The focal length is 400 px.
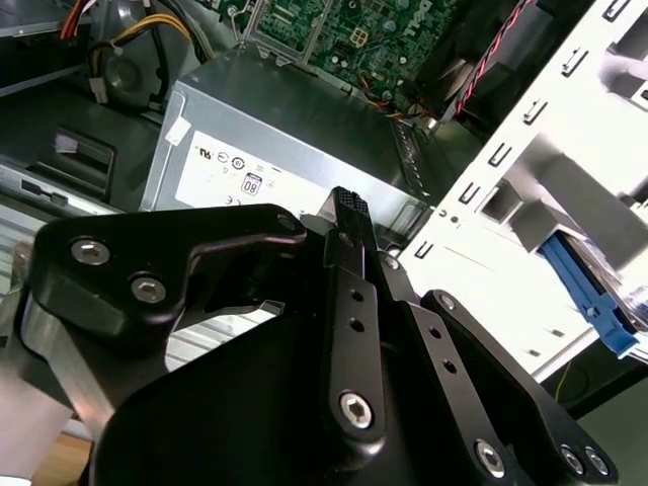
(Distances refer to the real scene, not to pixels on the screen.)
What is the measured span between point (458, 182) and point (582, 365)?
187.0 centimetres

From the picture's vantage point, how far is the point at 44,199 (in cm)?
21.3

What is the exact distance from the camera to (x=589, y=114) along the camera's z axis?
12.98 inches

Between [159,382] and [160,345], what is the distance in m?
0.01

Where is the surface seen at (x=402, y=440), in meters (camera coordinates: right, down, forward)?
(0.014, 0.036, 0.071)

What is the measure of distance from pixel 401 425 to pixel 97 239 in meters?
0.07

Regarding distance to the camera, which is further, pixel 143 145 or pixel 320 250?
pixel 143 145

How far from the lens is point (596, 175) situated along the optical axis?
0.36 metres

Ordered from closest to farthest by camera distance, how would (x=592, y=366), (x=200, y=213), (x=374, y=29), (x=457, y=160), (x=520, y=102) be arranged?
(x=200, y=213) → (x=520, y=102) → (x=457, y=160) → (x=374, y=29) → (x=592, y=366)

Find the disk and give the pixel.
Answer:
(590, 295)

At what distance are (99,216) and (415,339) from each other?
0.07m

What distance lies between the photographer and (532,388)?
95mm

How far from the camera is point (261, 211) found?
113 mm

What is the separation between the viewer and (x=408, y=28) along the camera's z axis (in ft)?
0.95

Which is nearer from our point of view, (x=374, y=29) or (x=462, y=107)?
(x=462, y=107)

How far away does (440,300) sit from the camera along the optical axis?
11.9 centimetres

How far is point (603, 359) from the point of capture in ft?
5.35

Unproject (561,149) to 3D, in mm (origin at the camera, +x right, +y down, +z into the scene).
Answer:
(209, -80, 347)
